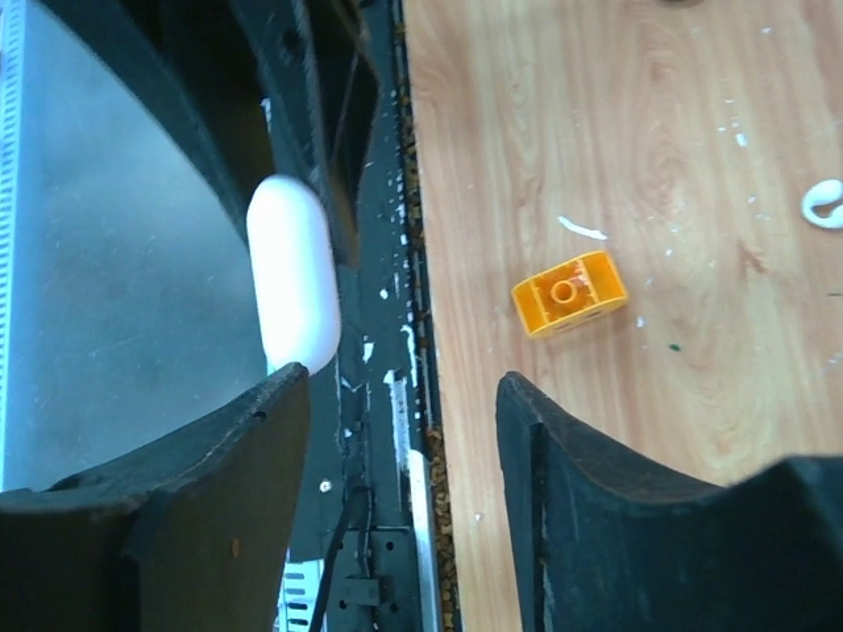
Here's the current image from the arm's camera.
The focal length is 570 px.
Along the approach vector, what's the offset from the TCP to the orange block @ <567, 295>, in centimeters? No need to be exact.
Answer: 14 centimeters
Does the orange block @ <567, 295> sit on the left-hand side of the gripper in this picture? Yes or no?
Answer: no
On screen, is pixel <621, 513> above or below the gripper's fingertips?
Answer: below
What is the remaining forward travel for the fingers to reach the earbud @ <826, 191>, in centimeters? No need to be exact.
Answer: 17 centimeters
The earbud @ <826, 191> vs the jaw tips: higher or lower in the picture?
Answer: higher
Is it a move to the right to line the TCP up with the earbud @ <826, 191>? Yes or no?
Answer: yes
